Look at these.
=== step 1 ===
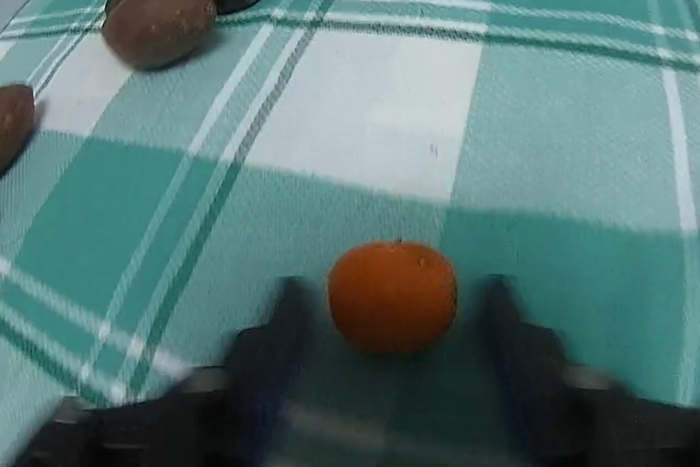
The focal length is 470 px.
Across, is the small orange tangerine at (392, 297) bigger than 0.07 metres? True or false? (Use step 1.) False.
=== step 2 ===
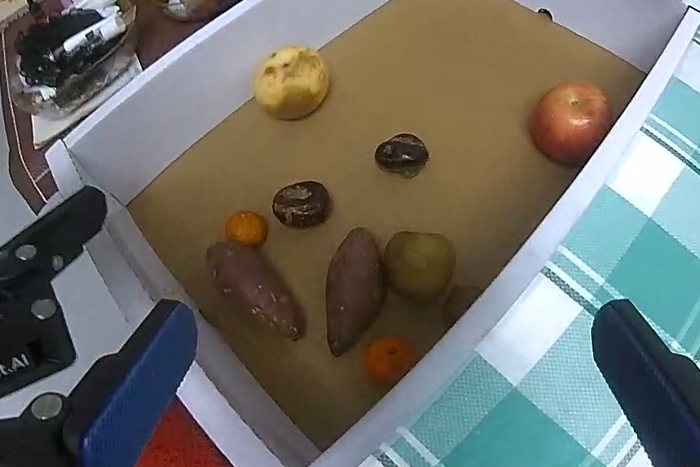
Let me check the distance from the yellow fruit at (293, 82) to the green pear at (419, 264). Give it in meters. 0.186
